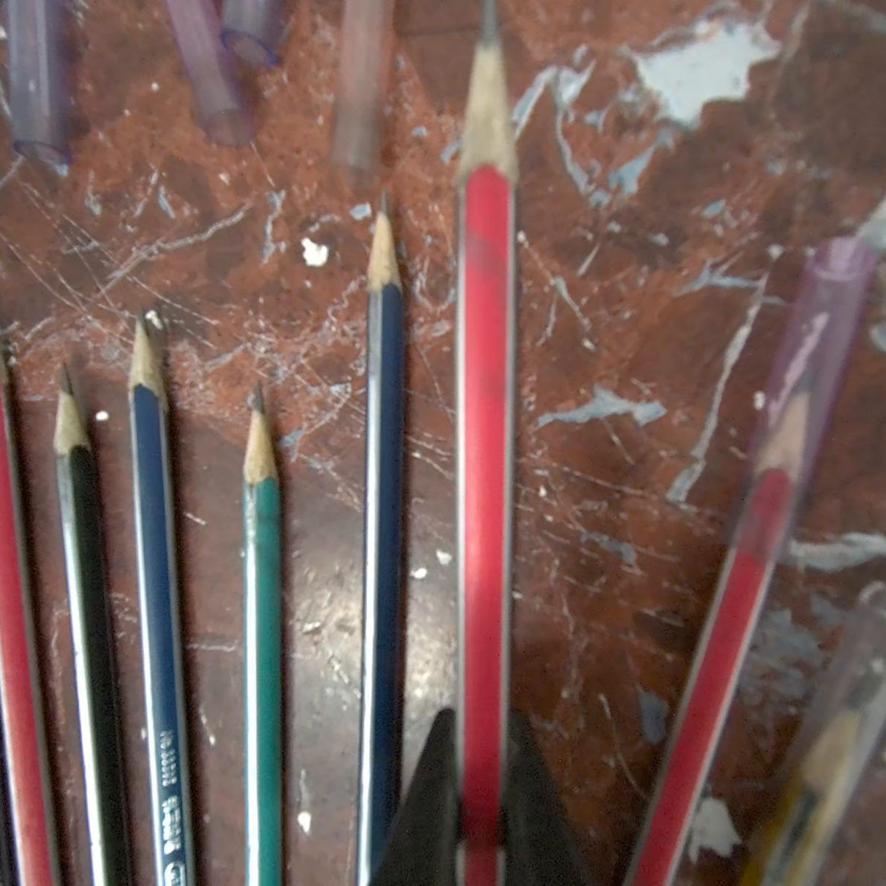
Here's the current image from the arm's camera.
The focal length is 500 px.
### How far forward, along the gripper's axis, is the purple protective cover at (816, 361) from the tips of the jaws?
0.7 in

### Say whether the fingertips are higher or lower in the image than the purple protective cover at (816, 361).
lower

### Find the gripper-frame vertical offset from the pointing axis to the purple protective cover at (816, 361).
up by 2.5 in

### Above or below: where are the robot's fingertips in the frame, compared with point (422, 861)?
above

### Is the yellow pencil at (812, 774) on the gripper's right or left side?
right

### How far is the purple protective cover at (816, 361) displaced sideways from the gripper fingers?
right by 2.2 in

